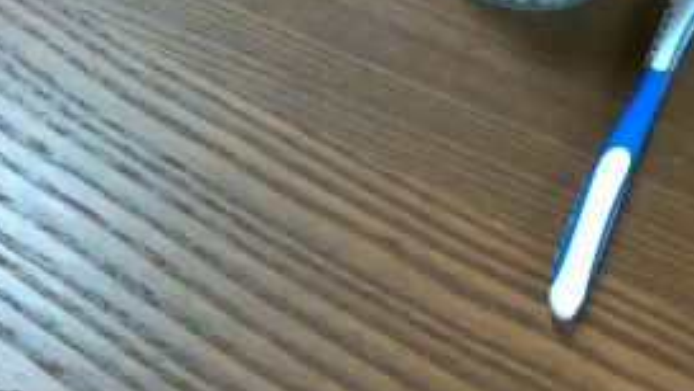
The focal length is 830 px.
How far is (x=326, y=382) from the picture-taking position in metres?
0.19

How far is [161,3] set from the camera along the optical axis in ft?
0.74

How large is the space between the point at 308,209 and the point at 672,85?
0.12m

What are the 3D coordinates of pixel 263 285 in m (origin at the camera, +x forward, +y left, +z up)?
(0.198, 0.019, -0.021)

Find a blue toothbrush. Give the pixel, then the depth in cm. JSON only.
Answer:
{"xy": [646, 118], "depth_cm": 21.9}

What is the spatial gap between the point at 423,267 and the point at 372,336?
0.070ft

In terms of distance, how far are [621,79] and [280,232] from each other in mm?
110

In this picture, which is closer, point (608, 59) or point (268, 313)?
point (268, 313)

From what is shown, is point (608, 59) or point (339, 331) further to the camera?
point (608, 59)

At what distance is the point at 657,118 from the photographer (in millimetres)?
232

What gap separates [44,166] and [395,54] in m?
0.10

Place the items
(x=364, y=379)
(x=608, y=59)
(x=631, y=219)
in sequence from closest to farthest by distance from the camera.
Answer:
(x=364, y=379)
(x=631, y=219)
(x=608, y=59)

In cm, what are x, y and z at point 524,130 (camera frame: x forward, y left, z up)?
(22.4, -4.9, 1.8)

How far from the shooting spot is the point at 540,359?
0.20 m

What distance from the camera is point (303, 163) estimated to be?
0.697 feet

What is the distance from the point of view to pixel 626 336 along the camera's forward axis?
20.3 centimetres

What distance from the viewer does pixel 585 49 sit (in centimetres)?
23.9

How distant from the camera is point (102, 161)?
207mm
